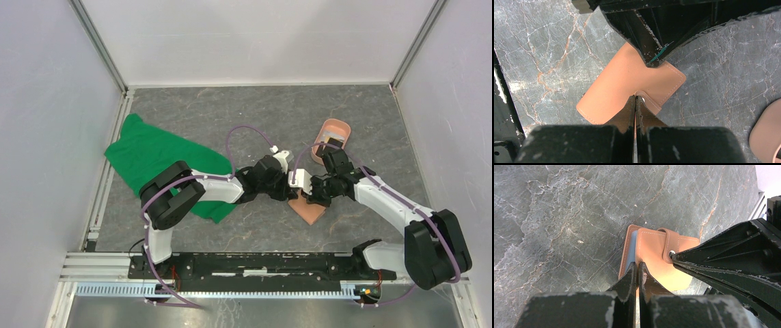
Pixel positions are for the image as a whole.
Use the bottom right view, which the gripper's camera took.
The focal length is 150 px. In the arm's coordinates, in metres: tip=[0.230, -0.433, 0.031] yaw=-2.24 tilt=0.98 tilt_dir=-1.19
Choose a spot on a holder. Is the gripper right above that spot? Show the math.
Holder: at (653, 250)
Spot straight below the gripper: (626, 262)
Offset right in the image ≈ 0.015 m
Offset up in the image ≈ 0.015 m
Image right, in the arm's axes = (cos(yaw), sin(yaw)) = (cos(-2.24), sin(-2.24)) = (-0.620, -0.784)
Image up, in the arm's axes = (-sin(yaw), cos(yaw)) = (0.784, -0.620)
Move = offset right · image right + offset up · image up = 0.015 · (-0.620, -0.784) + 0.015 · (0.784, -0.620) = (0.002, -0.021) m
Goal = tip + move = (0.230, -0.433) + (0.002, -0.021) = (0.232, -0.454) m
Length of the move = √(0.002² + (-0.021)²) = 0.021 m
Lined up (within 0.02 m)? 0.021 ≥ 0.02, so no
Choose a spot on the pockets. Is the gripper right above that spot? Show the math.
Pockets: at (631, 246)
Spot straight below the gripper: (626, 262)
Offset right in the image ≈ -0.003 m
Offset up in the image ≈ 0.018 m
Image right, in the arm's axes = (cos(yaw), sin(yaw)) = (cos(-2.24), sin(-2.24)) = (-0.620, -0.784)
Image up, in the arm's axes = (-sin(yaw), cos(yaw)) = (0.784, -0.620)
Move = offset right · image right + offset up · image up = -0.003 · (-0.620, -0.784) + 0.018 · (0.784, -0.620) = (0.016, -0.009) m
Goal = tip + move = (0.230, -0.433) + (0.016, -0.009) = (0.246, -0.442) m
Length of the move = √(0.016² + (-0.009)²) = 0.018 m
Lined up (within 0.02 m)? 0.018 < 0.02, so yes
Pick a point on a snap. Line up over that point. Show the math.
Snap: at (671, 254)
Spot straight below the gripper: (626, 262)
Offset right in the image ≈ 0.041 m
Offset up in the image ≈ 0.008 m
Image right, in the arm's axes = (cos(yaw), sin(yaw)) = (cos(-2.24), sin(-2.24)) = (-0.620, -0.784)
Image up, in the arm's axes = (-sin(yaw), cos(yaw)) = (0.784, -0.620)
Move = offset right · image right + offset up · image up = 0.041 · (-0.620, -0.784) + 0.008 · (0.784, -0.620) = (-0.019, -0.037) m
Goal = tip + move = (0.230, -0.433) + (-0.019, -0.037) = (0.211, -0.470) m
Length of the move = √((-0.019)² + (-0.037)²) = 0.042 m
Already lined up (within 0.02 m)? 0.042 ≥ 0.02, so no
